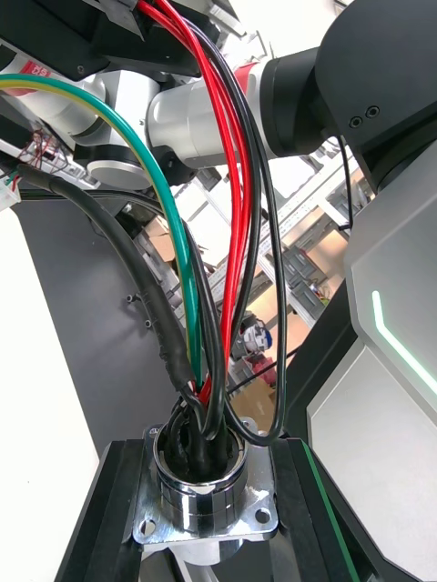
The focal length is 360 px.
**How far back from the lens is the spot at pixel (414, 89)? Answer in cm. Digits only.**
23.5

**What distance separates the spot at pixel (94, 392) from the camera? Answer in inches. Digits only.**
71.4

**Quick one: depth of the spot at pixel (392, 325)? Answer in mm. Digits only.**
199

